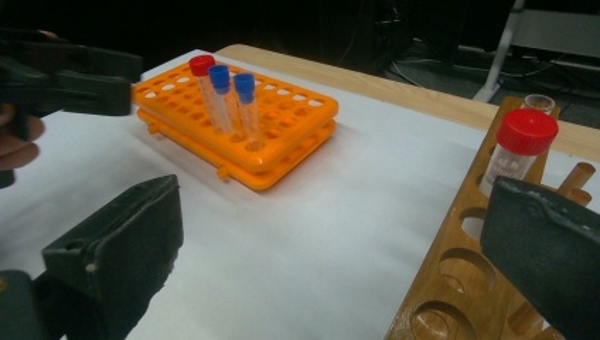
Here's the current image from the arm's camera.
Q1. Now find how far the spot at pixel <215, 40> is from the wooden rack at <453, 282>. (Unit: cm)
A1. Roughly 149.2 cm

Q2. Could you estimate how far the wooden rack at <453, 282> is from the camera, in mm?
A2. Roughly 134 mm

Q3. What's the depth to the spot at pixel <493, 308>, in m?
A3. Roughly 0.120 m

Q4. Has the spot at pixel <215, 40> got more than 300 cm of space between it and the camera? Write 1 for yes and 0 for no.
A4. 0

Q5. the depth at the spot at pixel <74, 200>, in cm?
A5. Roughly 31.0 cm

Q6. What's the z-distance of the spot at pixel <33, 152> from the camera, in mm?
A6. Roughly 238 mm

